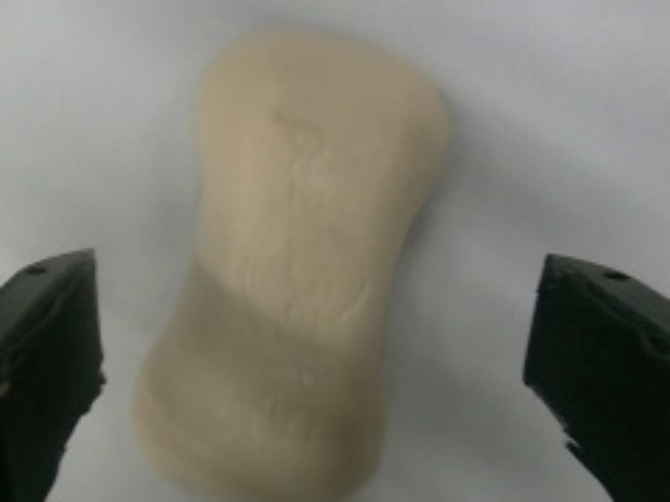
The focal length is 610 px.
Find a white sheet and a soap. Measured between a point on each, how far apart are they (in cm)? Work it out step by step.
White sheet: pixel (640, 65), depth ~ 14.4 cm
Soap: pixel (297, 263), depth ~ 10.8 cm
Offset across the image ~ 9.7 cm
Depth offset = 14.4 - 10.8 = 3.6 cm
Total distance = sqrt(offset across the image**2 + depth offset**2) = sqrt(9.7**2 + 3.6**2) = 10.3 cm
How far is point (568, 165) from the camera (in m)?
0.144
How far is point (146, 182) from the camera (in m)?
0.140
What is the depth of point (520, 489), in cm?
14.5
